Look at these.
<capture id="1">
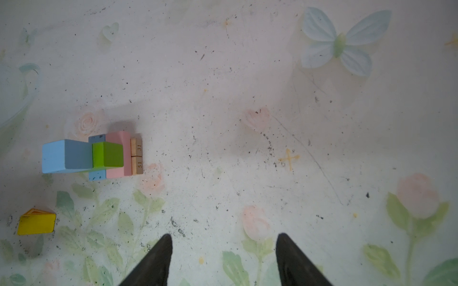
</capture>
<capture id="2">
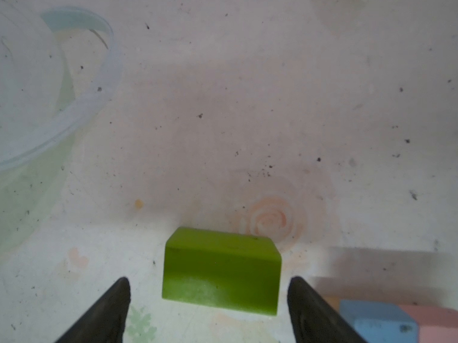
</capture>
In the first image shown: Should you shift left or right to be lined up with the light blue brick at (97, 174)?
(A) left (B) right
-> A
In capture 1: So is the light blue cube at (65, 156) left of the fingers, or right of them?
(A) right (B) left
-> B
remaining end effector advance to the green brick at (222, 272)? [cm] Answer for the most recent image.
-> 1.0 centimetres
